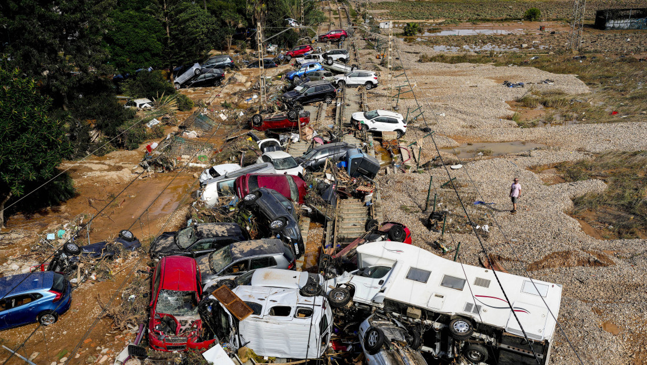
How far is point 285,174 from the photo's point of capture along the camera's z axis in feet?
57.5

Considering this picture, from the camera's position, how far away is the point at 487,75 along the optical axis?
133 ft

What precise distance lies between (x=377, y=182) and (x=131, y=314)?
12.2 metres

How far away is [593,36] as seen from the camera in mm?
59938

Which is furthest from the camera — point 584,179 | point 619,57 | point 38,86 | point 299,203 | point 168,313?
point 619,57

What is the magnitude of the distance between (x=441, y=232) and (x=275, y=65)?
2980 centimetres

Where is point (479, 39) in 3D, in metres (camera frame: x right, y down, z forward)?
(22.49, -20.58, 61.59)

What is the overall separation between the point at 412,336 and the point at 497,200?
1051cm

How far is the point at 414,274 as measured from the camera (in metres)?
11.2

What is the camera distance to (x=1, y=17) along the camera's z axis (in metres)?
23.2

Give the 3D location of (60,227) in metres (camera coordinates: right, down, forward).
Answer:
(-10.23, 1.75, 16.61)

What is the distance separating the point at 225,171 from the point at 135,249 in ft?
17.6

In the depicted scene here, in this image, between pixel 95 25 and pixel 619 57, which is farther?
pixel 619 57

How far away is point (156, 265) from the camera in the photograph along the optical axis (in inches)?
501

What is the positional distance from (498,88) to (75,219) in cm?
3253

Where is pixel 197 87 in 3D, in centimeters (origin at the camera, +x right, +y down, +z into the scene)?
(-1075, -811, 3647)

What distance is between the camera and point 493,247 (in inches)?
595

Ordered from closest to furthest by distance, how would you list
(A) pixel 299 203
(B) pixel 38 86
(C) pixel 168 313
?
1. (C) pixel 168 313
2. (A) pixel 299 203
3. (B) pixel 38 86

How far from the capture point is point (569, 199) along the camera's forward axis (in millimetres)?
18500

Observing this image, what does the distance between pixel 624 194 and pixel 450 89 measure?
1966cm

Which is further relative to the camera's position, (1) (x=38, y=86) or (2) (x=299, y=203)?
(1) (x=38, y=86)

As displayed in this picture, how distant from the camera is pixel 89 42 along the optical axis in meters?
26.8

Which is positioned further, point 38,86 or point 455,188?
point 38,86
